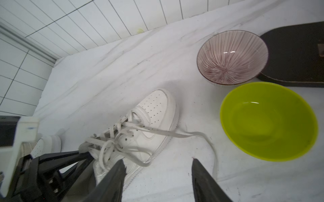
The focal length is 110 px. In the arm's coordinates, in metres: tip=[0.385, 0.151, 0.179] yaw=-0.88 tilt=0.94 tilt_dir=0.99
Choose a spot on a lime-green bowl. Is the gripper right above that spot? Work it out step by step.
Lime-green bowl: pixel (268, 122)
Spot straight below the gripper: (187, 159)
Error right in the picture ≈ 0.148 m
Error up in the picture ≈ 0.058 m
Picture right, in the arm's axes = (cos(yaw), sin(yaw)) = (cos(-0.88), sin(-0.88)) = (0.637, -0.771)
Picture up, in the arm's axes = (-sin(yaw), cos(yaw)) = (0.771, 0.637)
Move = error right · picture right + error up · picture up = 0.148 · (0.637, -0.771) + 0.058 · (0.771, 0.637) = (0.139, -0.077) m
New position = tip + move = (0.385, 0.151) + (0.139, -0.077) = (0.524, 0.074) m
Distance to move = √(0.139² + (-0.077)²) = 0.159 m
Lined up (within 0.02 m)? 0.159 ≥ 0.02, so no
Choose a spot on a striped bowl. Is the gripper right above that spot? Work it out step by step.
Striped bowl: pixel (231, 56)
Spot straight below the gripper: (187, 159)
Error right in the picture ≈ 0.119 m
Error up in the picture ≈ 0.196 m
Picture right, in the arm's axes = (cos(yaw), sin(yaw)) = (cos(-0.88), sin(-0.88)) = (0.637, -0.771)
Picture up, in the arm's axes = (-sin(yaw), cos(yaw)) = (0.771, 0.637)
Move = error right · picture right + error up · picture up = 0.119 · (0.637, -0.771) + 0.196 · (0.771, 0.637) = (0.227, 0.033) m
New position = tip + move = (0.385, 0.151) + (0.227, 0.033) = (0.612, 0.184) m
Distance to move = √(0.227² + 0.033²) = 0.229 m
Lined up (within 0.02 m)? 0.229 ≥ 0.02, so no
